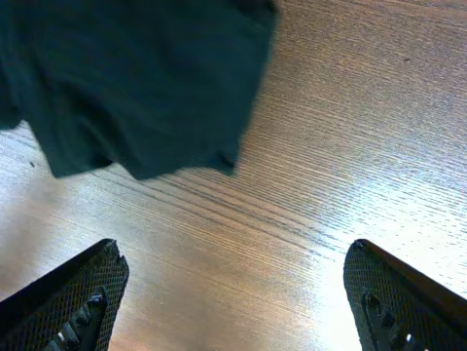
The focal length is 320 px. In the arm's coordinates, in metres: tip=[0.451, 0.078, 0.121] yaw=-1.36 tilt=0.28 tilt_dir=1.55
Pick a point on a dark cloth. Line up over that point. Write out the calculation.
Dark cloth: pixel (126, 74)
Where the gripper would land: (288, 157)
Gap right in the image: about -0.105 m
Gap up in the image: about 0.053 m
Image right, in the arm's axes = (cos(yaw), sin(yaw)) = (cos(-1.36), sin(-1.36)) = (0.209, -0.978)
Image up, in the arm's axes = (-sin(yaw), cos(yaw)) = (0.978, 0.209)
Move = gap right * image right + gap up * image up = -0.105 * (0.209, -0.978) + 0.053 * (0.978, 0.209) = (0.030, 0.114) m
New position = tip + move = (0.451, 0.078) + (0.030, 0.114) = (0.481, 0.192) m
Distance to move = sqrt(0.030^2 + 0.114^2) = 0.118 m
Already lined up (within 0.02 m)? 0.118 >= 0.02, so no
